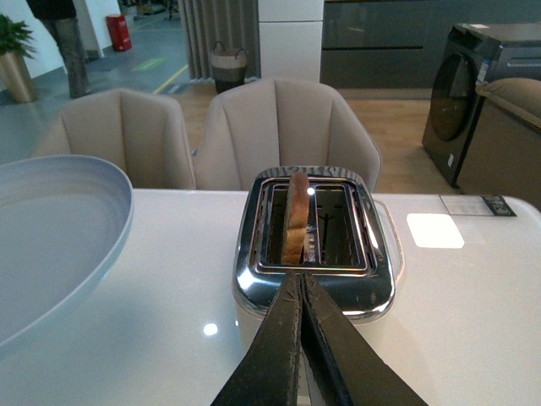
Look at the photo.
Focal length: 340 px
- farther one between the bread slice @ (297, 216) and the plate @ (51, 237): bread slice
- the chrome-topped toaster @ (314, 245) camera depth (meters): 0.341
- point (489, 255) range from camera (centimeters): 59.9
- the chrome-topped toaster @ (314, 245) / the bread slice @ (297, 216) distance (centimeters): 3.5
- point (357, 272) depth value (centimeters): 30.8
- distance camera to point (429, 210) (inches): 27.9
